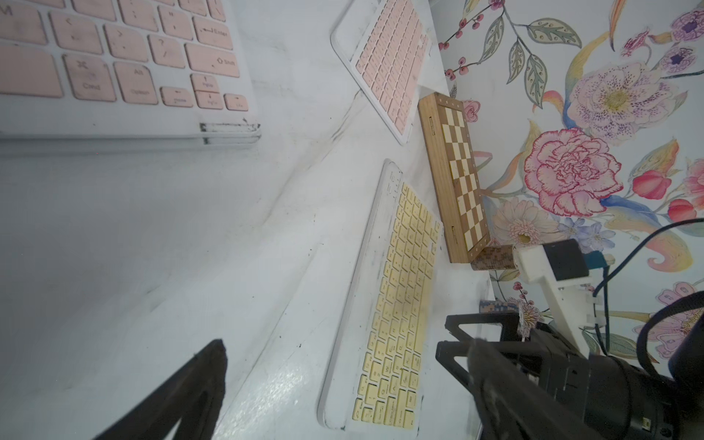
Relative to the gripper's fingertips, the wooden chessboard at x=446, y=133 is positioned 14.3cm to the right, 2.4cm up and 31.1cm forward.
